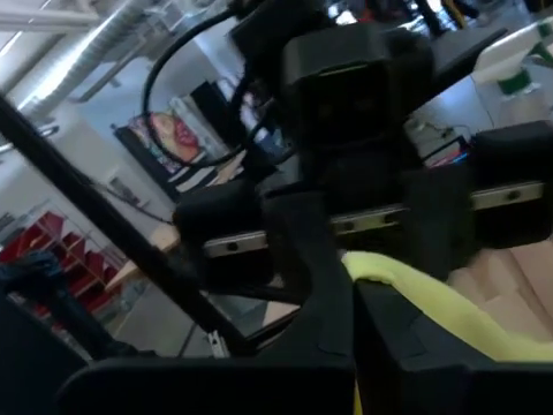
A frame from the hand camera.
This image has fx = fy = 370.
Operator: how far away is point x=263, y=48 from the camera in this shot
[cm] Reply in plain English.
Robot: Along the camera's viewing axis, point x=263, y=48 is 22.2 cm out.
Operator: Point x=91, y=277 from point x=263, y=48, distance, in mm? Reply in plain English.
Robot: The 3D distance between point x=91, y=277 and point x=263, y=48 comes to 4310 mm.
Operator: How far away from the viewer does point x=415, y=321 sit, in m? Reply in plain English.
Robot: Point x=415, y=321 appears at a camera distance of 0.066 m.
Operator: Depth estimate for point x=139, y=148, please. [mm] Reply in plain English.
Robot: The distance from the camera to point x=139, y=148 is 3664 mm.
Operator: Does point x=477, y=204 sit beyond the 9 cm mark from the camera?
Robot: Yes.
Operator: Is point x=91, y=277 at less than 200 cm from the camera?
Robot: No.
